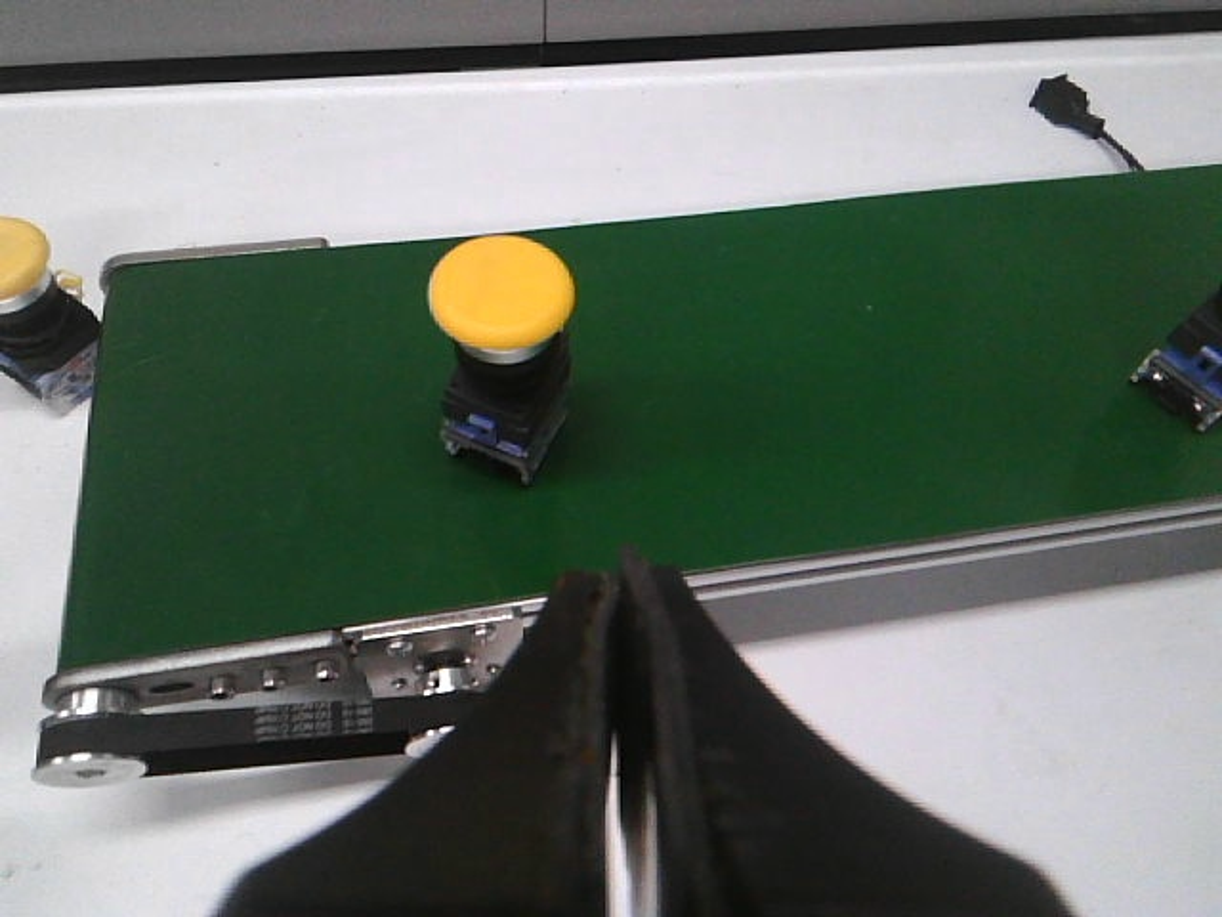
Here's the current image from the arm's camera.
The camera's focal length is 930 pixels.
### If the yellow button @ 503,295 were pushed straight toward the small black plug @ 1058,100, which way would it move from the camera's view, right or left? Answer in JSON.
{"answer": "right"}

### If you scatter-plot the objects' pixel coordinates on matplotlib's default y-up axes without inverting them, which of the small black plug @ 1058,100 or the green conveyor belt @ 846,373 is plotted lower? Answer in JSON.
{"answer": "the small black plug"}

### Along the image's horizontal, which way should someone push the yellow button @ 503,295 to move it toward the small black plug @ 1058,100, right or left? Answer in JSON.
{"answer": "right"}

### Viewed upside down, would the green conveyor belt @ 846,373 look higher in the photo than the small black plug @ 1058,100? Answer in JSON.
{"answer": "yes"}

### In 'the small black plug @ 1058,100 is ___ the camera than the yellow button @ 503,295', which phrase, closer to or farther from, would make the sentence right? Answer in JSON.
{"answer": "farther from"}

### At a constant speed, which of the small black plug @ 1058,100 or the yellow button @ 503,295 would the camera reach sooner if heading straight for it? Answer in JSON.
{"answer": "the yellow button"}

